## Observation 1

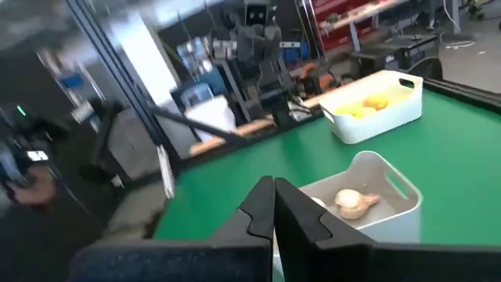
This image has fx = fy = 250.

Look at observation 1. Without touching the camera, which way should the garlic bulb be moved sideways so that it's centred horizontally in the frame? left
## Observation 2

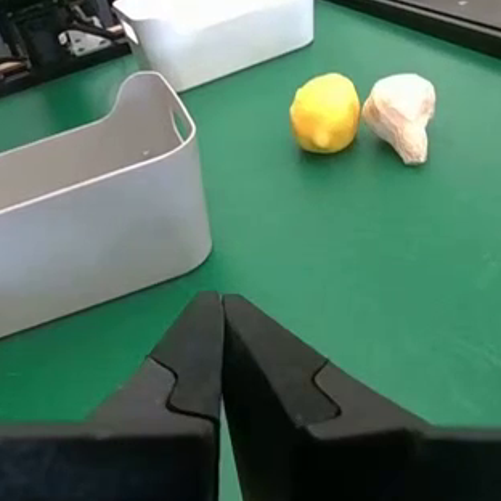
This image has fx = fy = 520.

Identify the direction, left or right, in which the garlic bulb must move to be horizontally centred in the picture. left
